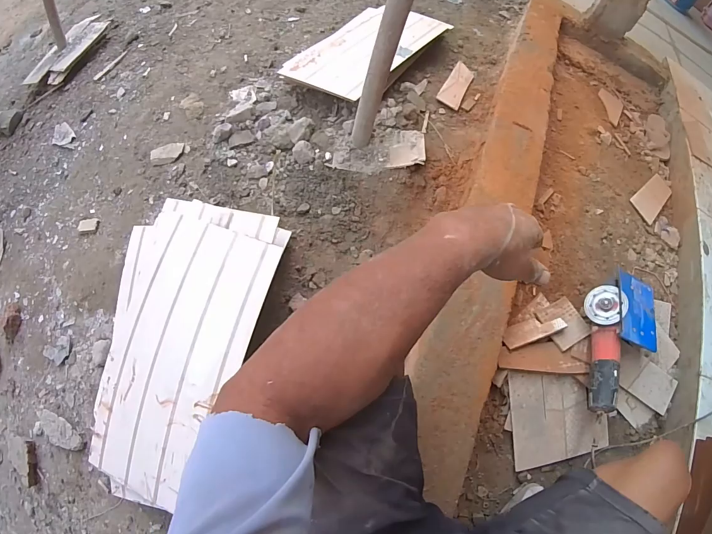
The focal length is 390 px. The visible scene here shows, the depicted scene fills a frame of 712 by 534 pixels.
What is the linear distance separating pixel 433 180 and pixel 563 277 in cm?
37.4

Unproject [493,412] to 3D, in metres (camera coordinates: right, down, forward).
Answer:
(0.256, 0.287, 0.684)

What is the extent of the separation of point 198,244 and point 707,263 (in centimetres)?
121.2

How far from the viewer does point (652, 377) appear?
68.5cm

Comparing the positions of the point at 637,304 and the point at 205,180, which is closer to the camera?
the point at 637,304

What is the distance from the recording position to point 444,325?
2.078ft

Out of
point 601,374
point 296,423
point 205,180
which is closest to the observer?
point 296,423

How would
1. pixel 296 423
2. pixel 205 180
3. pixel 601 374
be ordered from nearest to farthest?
pixel 296 423, pixel 601 374, pixel 205 180

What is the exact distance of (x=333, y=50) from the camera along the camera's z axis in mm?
933

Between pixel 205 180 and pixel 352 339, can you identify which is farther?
pixel 205 180

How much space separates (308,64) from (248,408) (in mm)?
915

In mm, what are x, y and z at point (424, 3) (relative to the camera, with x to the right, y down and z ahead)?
(210, -1000, 1213)

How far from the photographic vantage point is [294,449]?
0.748 feet

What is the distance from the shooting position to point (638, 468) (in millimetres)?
346

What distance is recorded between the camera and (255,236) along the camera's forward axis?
669mm

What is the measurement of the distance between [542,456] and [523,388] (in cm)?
15.5

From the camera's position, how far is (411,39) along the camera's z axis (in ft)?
3.205

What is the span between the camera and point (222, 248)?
654 millimetres

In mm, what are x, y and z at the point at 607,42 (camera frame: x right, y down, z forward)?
(951, -916, 1112)

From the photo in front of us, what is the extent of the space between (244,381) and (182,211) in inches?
21.33

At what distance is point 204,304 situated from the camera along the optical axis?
62.4 cm

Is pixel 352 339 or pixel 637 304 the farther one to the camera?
pixel 637 304

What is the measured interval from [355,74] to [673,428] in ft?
3.813
